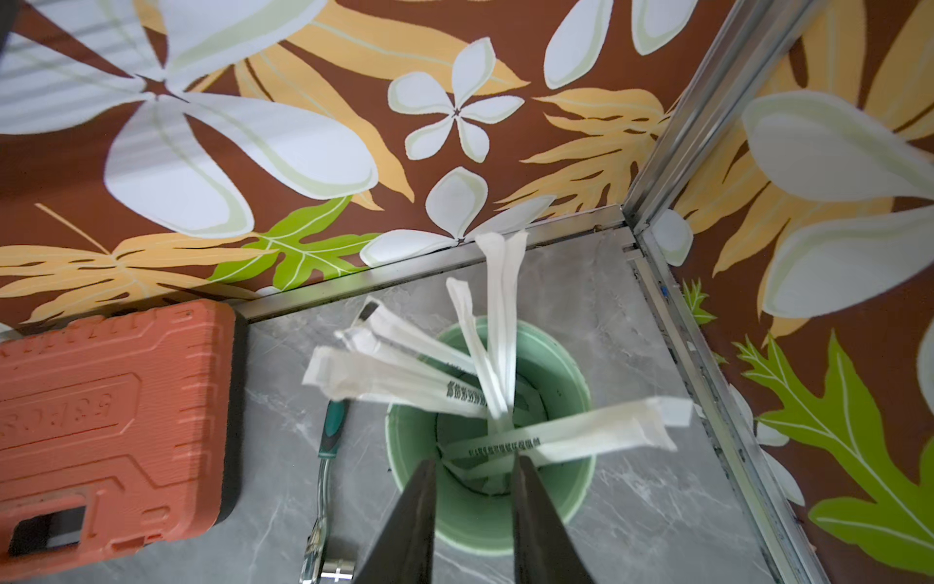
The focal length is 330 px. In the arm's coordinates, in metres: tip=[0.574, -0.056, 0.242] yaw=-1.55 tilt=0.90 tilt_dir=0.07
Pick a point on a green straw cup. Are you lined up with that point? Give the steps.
Green straw cup: pixel (475, 526)
Spot straight below the gripper: (483, 462)
Error right in the picture ≈ -0.003 m
Error up in the picture ≈ -0.026 m
Picture right, in the arm's axes = (cos(yaw), sin(yaw)) = (cos(-1.55), sin(-1.55)) = (0.021, -1.000)
Picture up, in the arm's axes = (-sin(yaw), cos(yaw)) = (1.000, 0.021)
Move = error right · picture right + error up · picture up = -0.003 · (0.021, -1.000) + (-0.026) · (1.000, 0.021) = (-0.026, 0.002) m
Target = tip + move = (0.574, -0.056) + (-0.026, 0.002) = (0.548, -0.054) m
Distance to move = √((-0.026)² + 0.002²) = 0.026 m
Lined up (within 0.02 m)? 0.026 ≥ 0.02, so no
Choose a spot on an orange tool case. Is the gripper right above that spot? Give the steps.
Orange tool case: pixel (121, 402)
Spot straight below the gripper: (483, 462)
Error right in the picture ≈ -0.312 m
Error up in the picture ≈ 0.043 m
Picture right, in the arm's axes = (cos(yaw), sin(yaw)) = (cos(-1.55), sin(-1.55)) = (0.021, -1.000)
Picture up, in the arm's axes = (-sin(yaw), cos(yaw)) = (1.000, 0.021)
Move = error right · picture right + error up · picture up = -0.312 · (0.021, -1.000) + 0.043 · (1.000, 0.021) = (0.036, 0.313) m
Target = tip + move = (0.574, -0.056) + (0.036, 0.313) = (0.610, 0.257) m
Distance to move = √(0.036² + 0.313²) = 0.315 m
Lined up (within 0.02 m)? 0.315 ≥ 0.02, so no
